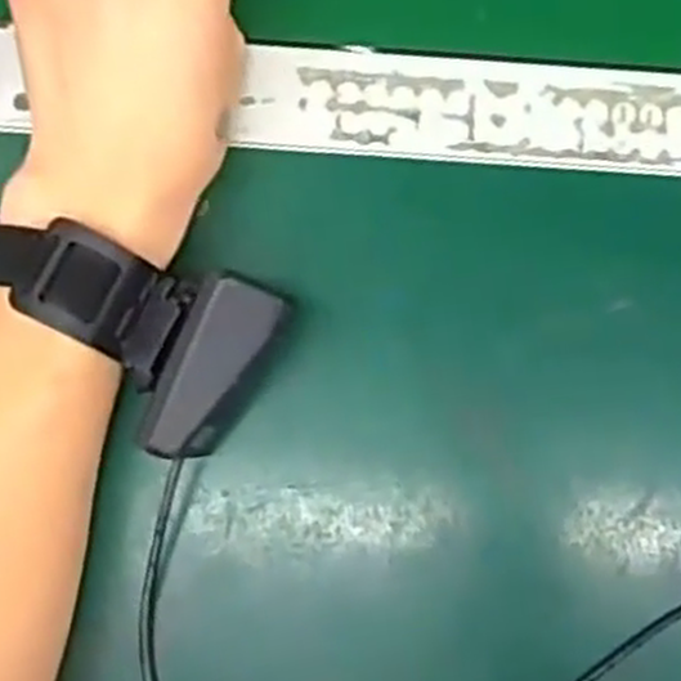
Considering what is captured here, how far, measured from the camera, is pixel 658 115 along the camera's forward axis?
1.301ft

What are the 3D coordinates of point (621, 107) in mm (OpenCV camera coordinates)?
(112, -93, 397)

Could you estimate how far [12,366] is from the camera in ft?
1.154

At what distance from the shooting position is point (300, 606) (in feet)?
1.262

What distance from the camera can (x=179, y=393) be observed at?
1.198 feet

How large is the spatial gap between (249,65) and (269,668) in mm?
235

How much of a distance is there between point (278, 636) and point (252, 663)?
0.55 inches

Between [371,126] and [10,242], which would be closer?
[10,242]

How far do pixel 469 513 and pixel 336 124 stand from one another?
0.530 feet

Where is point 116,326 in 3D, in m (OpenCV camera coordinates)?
(-0.076, -0.004, 0.363)

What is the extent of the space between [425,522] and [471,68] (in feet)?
0.594

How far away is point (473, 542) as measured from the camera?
38.2 centimetres

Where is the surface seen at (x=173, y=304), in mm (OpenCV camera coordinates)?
(-57, -12, 368)

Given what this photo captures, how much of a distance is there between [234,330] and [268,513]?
0.076 meters

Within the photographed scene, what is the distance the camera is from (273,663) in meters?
0.383

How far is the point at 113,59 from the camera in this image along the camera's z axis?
0.355 metres

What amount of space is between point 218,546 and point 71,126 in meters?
0.158

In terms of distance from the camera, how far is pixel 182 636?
0.389m

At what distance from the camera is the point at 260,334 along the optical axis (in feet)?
1.183
